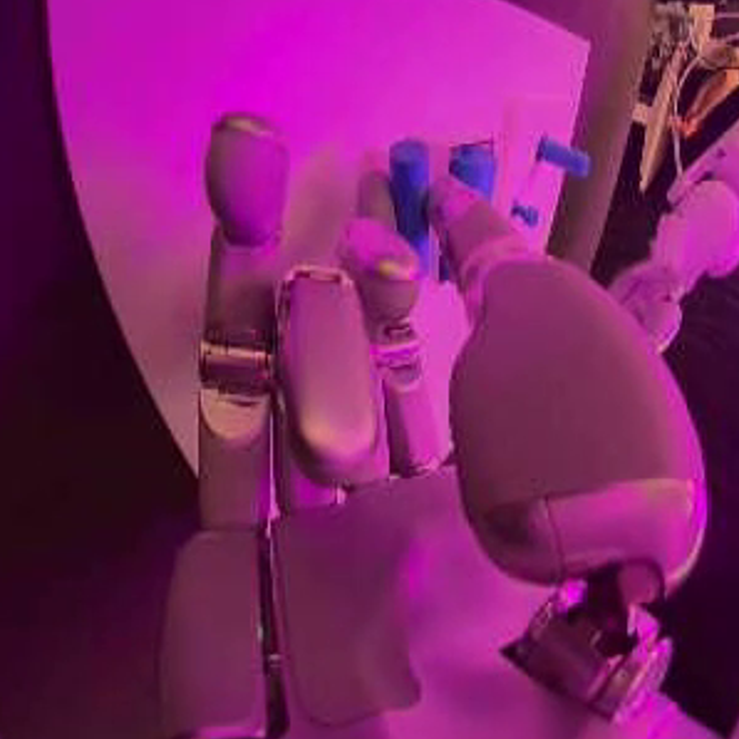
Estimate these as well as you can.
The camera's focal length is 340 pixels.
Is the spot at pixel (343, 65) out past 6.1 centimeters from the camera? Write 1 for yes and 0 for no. 1
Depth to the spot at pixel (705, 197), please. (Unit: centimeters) 22.3 centimeters
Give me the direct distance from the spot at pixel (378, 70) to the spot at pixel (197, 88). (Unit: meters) 0.074 meters
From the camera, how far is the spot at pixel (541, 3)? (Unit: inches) 5.8 inches
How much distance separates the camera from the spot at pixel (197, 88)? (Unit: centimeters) 8.3 centimeters
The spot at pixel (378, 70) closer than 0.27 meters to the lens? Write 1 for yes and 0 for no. 1
